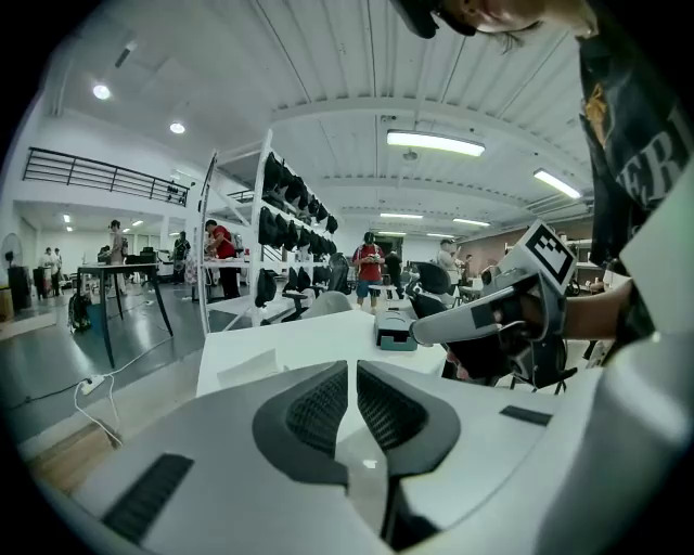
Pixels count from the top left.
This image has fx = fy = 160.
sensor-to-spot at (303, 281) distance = 163 cm
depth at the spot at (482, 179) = 239 cm
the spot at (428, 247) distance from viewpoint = 473 cm
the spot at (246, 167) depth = 112 cm
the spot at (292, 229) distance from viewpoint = 135 cm
